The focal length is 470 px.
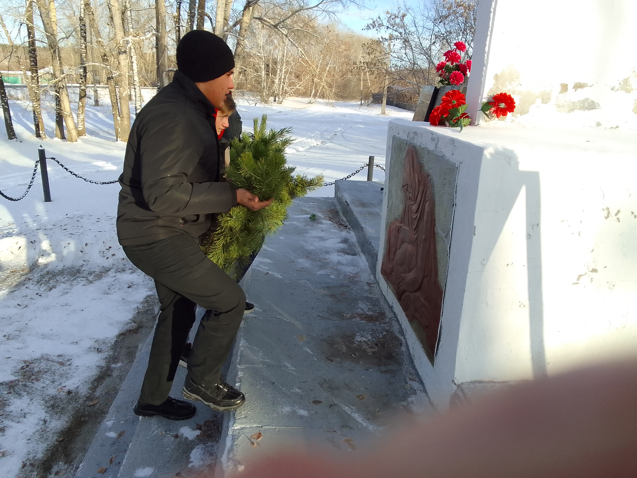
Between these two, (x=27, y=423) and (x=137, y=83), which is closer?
(x=27, y=423)

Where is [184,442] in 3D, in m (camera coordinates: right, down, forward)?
(-0.70, 1.06, 2.44)

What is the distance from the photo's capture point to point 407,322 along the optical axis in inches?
122

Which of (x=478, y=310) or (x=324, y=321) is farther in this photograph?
(x=324, y=321)

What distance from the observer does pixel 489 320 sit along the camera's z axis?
7.16 feet

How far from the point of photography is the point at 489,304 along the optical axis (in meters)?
2.16

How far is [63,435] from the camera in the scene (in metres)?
3.18

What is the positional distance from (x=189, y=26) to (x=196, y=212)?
19895 mm

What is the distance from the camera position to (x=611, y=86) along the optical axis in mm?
2900

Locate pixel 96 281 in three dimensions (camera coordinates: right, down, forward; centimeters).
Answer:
(-279, 54, 590)

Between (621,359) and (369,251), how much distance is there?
2.63 metres

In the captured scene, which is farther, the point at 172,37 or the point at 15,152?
the point at 172,37

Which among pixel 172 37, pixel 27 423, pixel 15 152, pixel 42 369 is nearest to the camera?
pixel 27 423

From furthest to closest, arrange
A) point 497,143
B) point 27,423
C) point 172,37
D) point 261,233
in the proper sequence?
point 172,37
point 27,423
point 261,233
point 497,143

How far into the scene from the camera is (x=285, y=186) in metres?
2.40

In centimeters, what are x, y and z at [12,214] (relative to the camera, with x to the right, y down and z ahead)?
(-544, -44, 835)

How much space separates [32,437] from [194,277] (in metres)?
2.00

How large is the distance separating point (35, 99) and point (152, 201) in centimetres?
2055

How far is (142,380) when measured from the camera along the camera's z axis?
3416 millimetres

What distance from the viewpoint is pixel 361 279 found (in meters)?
4.38

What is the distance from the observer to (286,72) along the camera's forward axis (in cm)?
4034

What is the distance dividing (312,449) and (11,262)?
5983 millimetres

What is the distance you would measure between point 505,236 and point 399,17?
19.5 meters
